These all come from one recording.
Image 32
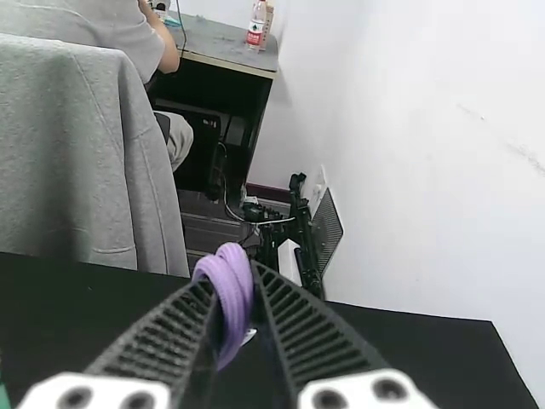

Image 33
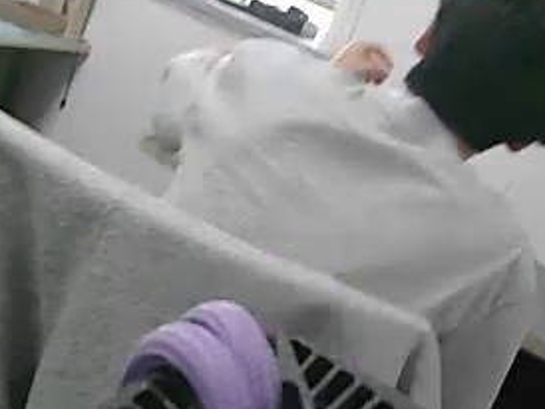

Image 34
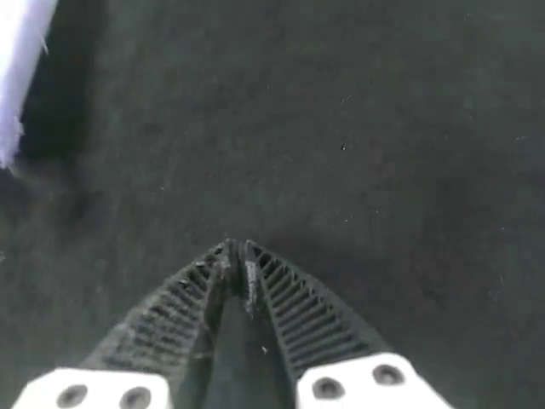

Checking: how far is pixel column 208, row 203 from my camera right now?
About 0.17 m
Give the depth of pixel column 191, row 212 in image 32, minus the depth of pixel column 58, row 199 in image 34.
1.70 m
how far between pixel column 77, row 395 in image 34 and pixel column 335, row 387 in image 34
About 0.05 m
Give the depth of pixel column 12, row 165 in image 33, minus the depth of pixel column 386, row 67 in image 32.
-0.47 m
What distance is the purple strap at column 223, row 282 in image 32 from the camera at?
About 0.11 m
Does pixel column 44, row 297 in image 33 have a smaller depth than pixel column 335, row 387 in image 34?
No
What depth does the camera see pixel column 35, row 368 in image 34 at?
About 0.14 m
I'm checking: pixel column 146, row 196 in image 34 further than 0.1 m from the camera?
Yes
